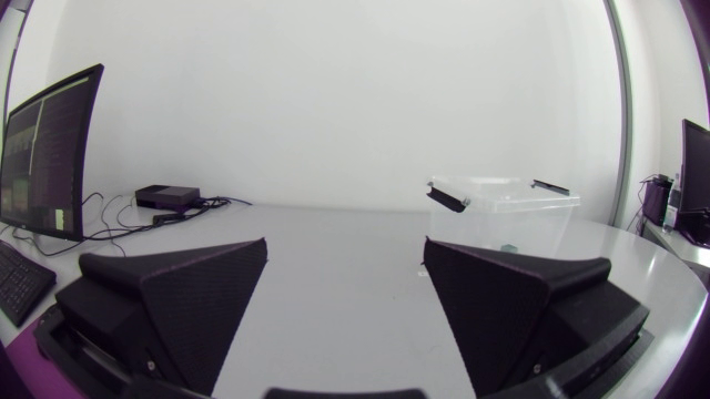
[request] Find the depth of pixel (x=294, y=102).
[reply] 74.6 centimeters.
[request] camera to pixel (x=372, y=139) longer than camera to pixel (x=469, y=273)? Return a boolean.
[reply] True
[request] Pixel (x=320, y=315) is how far from pixel (x=294, y=102)?
[reply] 62.1 centimeters.
[request] what depth is pixel (x=320, y=315) at
[reply] 31.9 centimeters.
[request] Which of pixel (x=359, y=377) and pixel (x=443, y=96) is at the front, depth-wise?
[reply] Pixel (x=359, y=377).
[request] dist pixel (x=469, y=273) to pixel (x=341, y=277)?
[reply] 38.3 centimeters.
[request] what depth is pixel (x=341, y=277) at
[reply] 42.2 centimeters.
